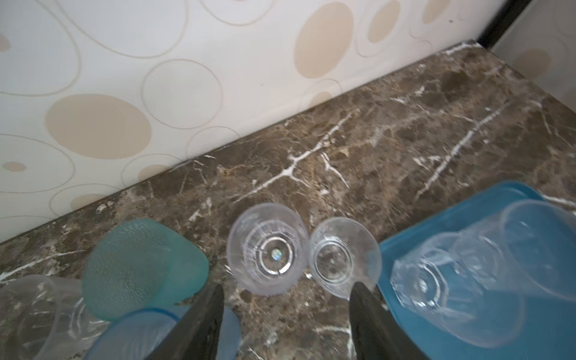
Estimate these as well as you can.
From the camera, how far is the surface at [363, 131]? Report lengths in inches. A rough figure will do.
14 inches

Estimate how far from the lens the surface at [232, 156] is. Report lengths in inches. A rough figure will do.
14 inches

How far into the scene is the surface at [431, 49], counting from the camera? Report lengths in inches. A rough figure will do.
17 inches

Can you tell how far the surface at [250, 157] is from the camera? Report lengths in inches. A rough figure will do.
14 inches

